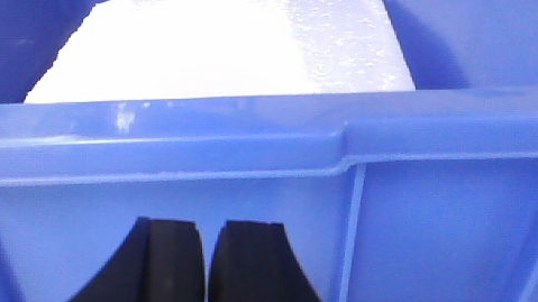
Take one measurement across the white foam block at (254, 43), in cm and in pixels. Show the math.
Actual size ≈ 25.4 cm
Opposite edges: (59, 50), (397, 39)
Size in pixels = √((397 - 59)² + (50 - 39)²) = 338 px
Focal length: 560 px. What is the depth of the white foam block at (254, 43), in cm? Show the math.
Depth = focal length · actual size / size in pixels = 560 · 25.4 / 338 = 42.1 cm
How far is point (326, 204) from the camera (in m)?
0.195
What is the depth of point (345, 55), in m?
0.385
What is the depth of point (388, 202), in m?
0.195
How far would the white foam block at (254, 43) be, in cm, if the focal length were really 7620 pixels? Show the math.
Depth = focal length · actual size / size in pixels = 7620 · 25.4 / 338 = 572.6 cm
